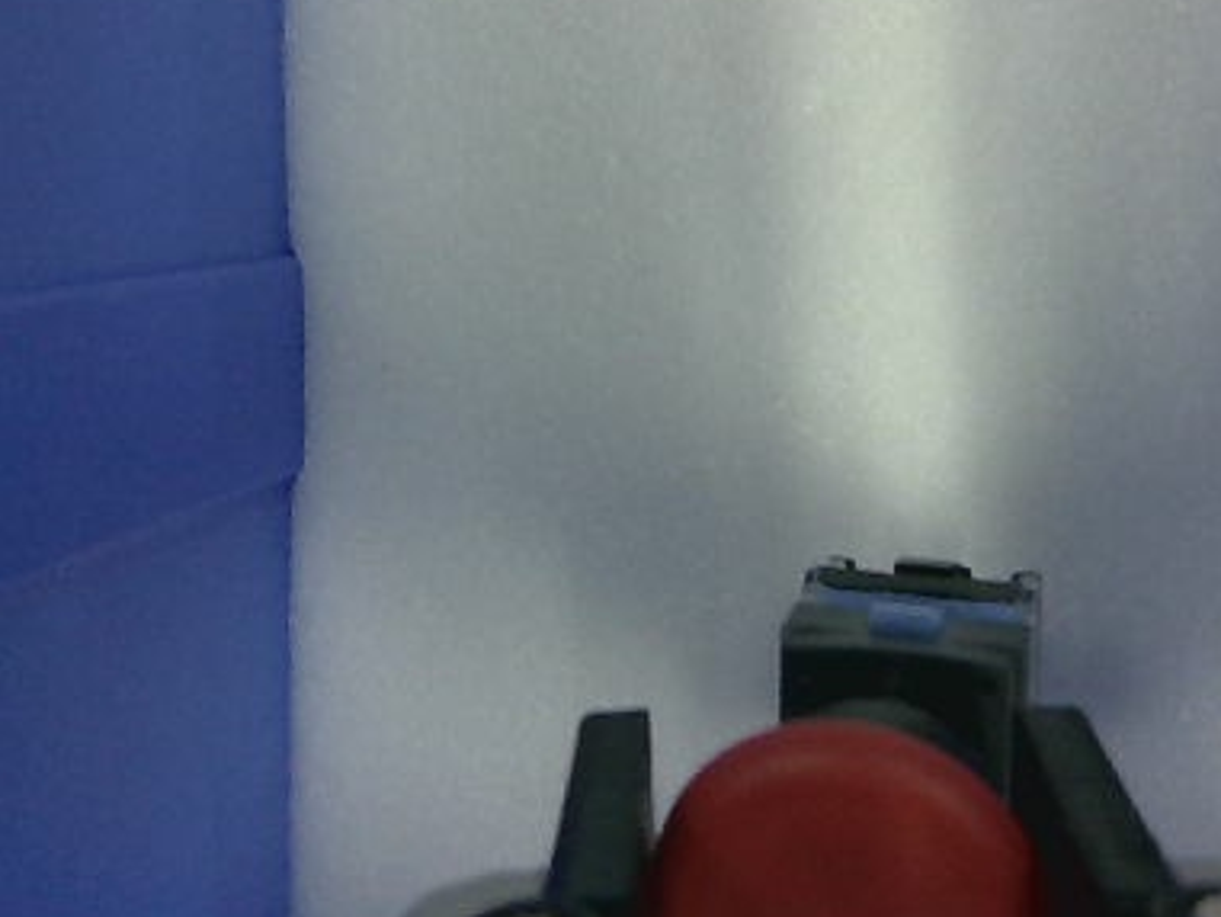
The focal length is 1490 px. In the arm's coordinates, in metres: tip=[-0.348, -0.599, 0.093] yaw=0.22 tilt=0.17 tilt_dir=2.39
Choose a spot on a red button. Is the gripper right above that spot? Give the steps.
Red button: pixel (847, 876)
Going straight down, the gripper lands at: (830, 796)
Error right in the image ≈ 0.002 m
Error up in the image ≈ 0.001 m
Image right, in the arm's axes = (cos(yaw), sin(yaw)) = (cos(0.22), sin(0.22)) = (0.976, 0.218)
Image up, in the arm's axes = (-sin(yaw), cos(yaw)) = (-0.218, 0.976)
Move = error right · image right + error up · image up = 0.002 · (0.976, 0.218) + 0.001 · (-0.218, 0.976) = (0.002, 0.001) m
Goal = tip + move = (-0.348, -0.599) + (0.002, 0.001) = (-0.346, -0.598) m
Distance to move = √(0.002² + 0.001²) = 0.002 m
Lined up (within 0.02 m)? 0.002 < 0.02, so yes
